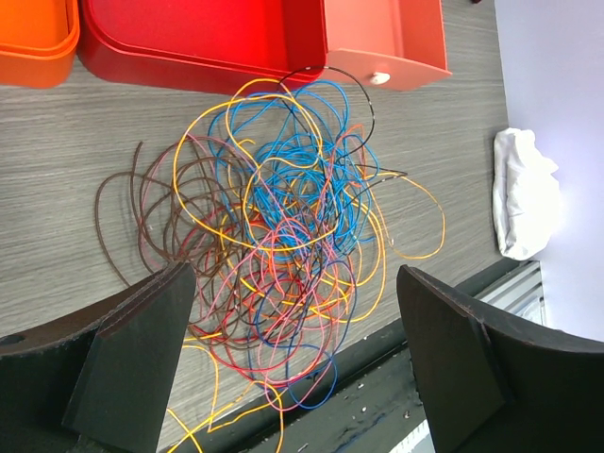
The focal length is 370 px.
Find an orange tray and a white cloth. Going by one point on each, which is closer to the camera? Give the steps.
Orange tray: pixel (39, 28), depth ~ 24.5 cm
White cloth: pixel (525, 188), depth ~ 57.5 cm
Comparison: 24.5 < 57.5
Closer: orange tray
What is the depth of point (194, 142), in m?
0.308
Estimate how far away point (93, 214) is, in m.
0.263
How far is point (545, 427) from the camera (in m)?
0.064
